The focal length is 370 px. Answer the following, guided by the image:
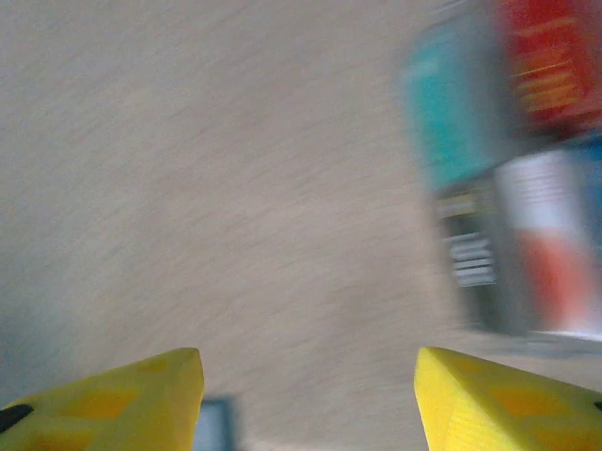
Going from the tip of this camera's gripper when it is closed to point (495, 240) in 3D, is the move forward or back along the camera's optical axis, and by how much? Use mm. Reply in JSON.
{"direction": "forward", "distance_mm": 108}

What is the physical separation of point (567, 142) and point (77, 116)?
0.357 m

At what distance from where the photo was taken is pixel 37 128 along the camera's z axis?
325mm

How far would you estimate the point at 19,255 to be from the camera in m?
0.316

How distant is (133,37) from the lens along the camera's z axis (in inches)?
12.32

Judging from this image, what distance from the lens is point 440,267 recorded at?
242 millimetres

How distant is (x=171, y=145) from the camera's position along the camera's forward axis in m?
0.294

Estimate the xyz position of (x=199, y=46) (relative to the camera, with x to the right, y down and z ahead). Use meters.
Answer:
(-0.083, -0.149, 0.298)

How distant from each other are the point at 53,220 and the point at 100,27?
0.174 metres

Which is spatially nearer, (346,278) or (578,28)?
(578,28)

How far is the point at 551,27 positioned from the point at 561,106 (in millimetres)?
39

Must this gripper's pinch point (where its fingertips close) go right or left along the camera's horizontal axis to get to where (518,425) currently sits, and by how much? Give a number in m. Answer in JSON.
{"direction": "right", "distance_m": 0.033}

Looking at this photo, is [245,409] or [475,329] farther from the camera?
[245,409]

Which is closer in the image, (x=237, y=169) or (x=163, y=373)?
(x=163, y=373)

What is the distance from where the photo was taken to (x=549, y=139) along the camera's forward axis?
18.3 centimetres

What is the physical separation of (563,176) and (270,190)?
0.584ft

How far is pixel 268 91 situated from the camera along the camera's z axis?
28.1cm

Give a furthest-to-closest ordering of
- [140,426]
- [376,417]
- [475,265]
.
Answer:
[376,417] > [475,265] > [140,426]

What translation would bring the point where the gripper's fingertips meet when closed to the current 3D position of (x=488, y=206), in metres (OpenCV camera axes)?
(0.101, -0.047, 0.109)

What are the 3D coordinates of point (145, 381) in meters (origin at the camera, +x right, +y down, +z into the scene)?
(-0.031, 0.030, 0.072)

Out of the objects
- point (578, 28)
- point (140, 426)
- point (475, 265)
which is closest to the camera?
point (140, 426)

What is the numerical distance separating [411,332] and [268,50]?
233mm

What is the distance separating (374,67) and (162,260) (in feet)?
0.708

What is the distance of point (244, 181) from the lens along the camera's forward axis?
27.8cm

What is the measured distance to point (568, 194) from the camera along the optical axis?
16.8 centimetres

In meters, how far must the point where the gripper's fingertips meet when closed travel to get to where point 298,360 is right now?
0.172

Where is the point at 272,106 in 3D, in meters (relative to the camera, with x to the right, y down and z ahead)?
(-0.023, -0.093, 0.279)
